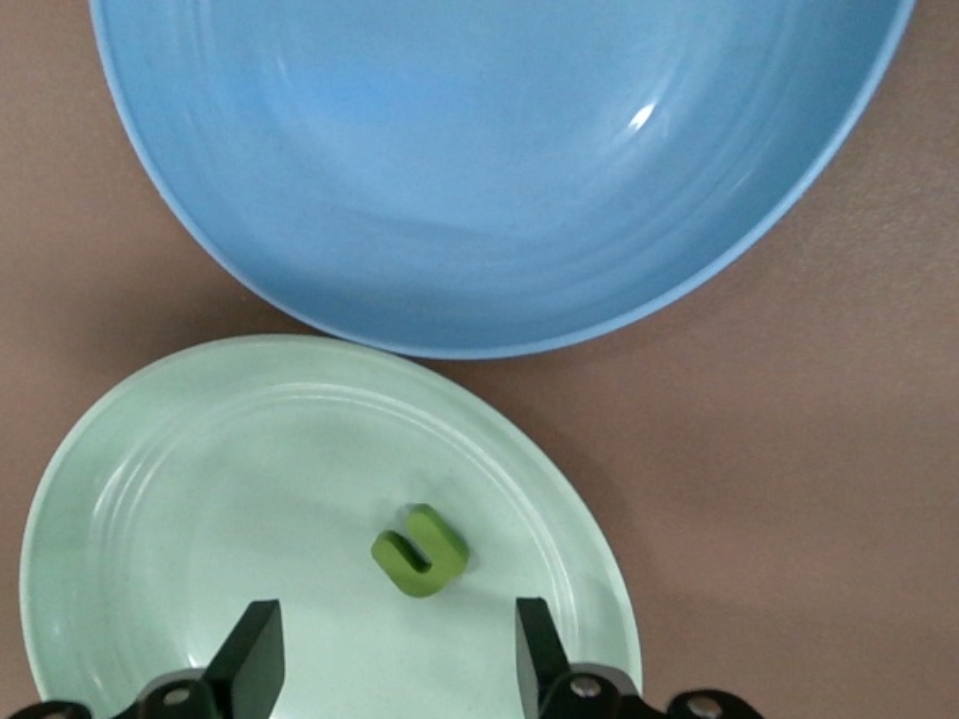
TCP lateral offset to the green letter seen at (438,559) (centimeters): 1.1 to the right
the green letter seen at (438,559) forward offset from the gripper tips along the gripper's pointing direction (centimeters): 3.3
